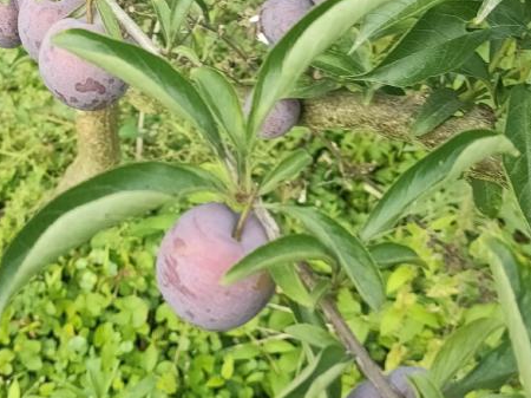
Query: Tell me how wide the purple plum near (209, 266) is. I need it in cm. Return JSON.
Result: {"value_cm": 4.8}
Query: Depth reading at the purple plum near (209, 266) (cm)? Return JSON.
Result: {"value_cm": 40.0}
